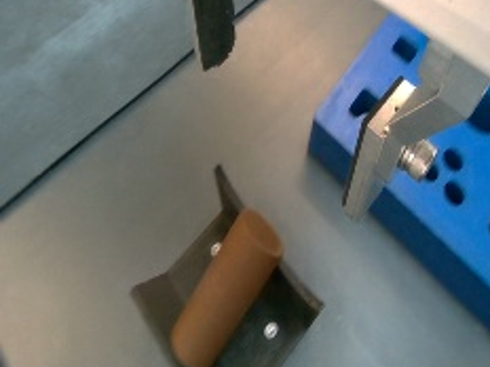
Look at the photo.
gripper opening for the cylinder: 3.8 cm
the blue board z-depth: 28.6 cm
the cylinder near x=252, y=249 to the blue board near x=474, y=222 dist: 20.0 cm
